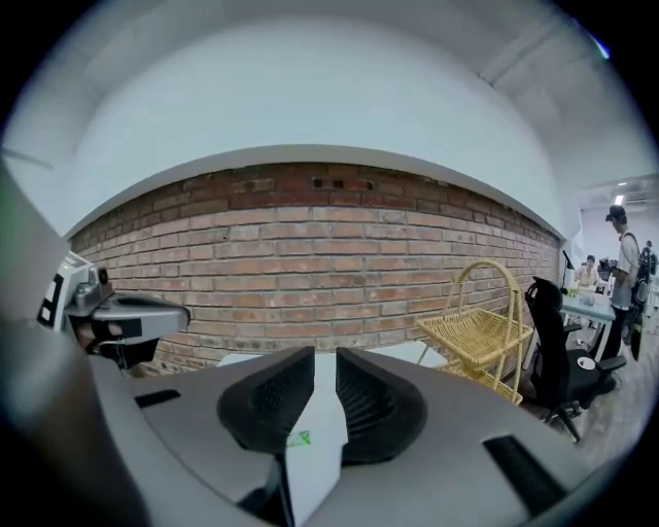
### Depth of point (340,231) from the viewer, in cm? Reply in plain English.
Point (340,231) sits about 53.7 centimetres away.

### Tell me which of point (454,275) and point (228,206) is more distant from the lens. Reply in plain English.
Point (454,275) is further away.

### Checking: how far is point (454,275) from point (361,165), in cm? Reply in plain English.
62.4 centimetres

